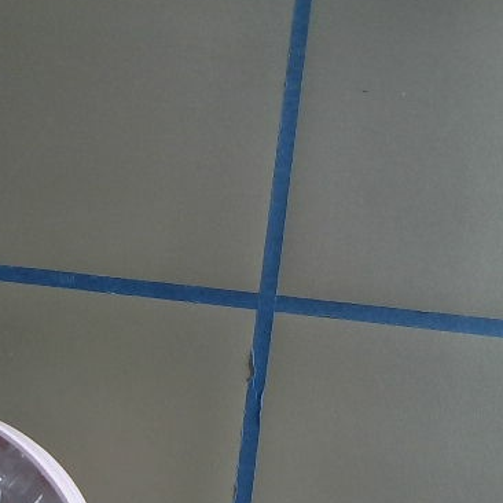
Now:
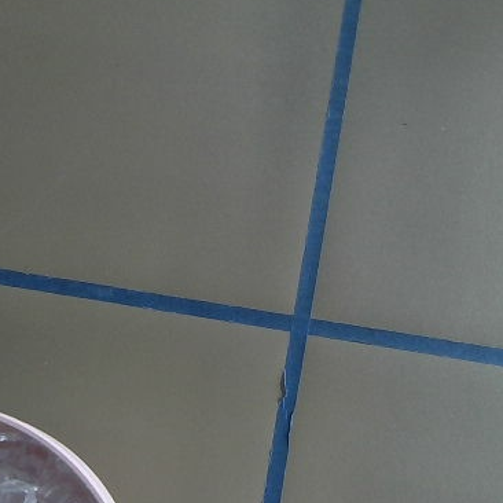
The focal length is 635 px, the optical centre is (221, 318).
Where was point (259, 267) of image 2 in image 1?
[222, 245]
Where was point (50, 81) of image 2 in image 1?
[2, 67]
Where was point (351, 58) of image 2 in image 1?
[307, 26]
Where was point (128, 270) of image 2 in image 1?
[89, 255]
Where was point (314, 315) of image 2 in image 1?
[279, 291]
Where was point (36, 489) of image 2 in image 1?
[0, 480]
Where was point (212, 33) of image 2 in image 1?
[164, 9]
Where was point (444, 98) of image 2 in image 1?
[404, 62]
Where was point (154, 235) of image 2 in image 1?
[114, 218]
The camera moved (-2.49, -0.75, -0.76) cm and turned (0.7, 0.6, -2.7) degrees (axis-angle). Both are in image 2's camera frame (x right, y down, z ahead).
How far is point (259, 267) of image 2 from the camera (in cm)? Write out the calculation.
Match in image 1: (222, 245)
Lens distortion: small
Without the rotation = (222, 245) rotated by (-0.7, -0.6, 2.7) degrees = (219, 253)
Shift in x = 219 − 259 = -40 px
Pixels from centre = 219 − 221 = -2 px
Depth = (focal length × move right − pixels from centre × move ahead) / shift = (635 × (-2.49) − (-2) × (-0.76)) / (-40) = (-1581.15 − 1.52) / (-40) = -1582.67 / (-40) = 39.6 cm
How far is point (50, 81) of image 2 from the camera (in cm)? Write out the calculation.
Match in image 1: (2, 67)
Lens distortion: small
Without the rotation = (2, 67) rotated by (-0.7, -0.6, 2.7) degrees = (8, 65)
Shift in x = 8 − 50 = -42 px
Pixels from centre = 8 − 221 = -213 px
Depth = (focal length × move right − pixels from centre × move ahead) / shift = (635 × (-2.49) − (-213) × (-0.76)) / (-42) = (-1581.15 − 161.88) / (-42) = -1743.03 / (-42) = 41.5 cm
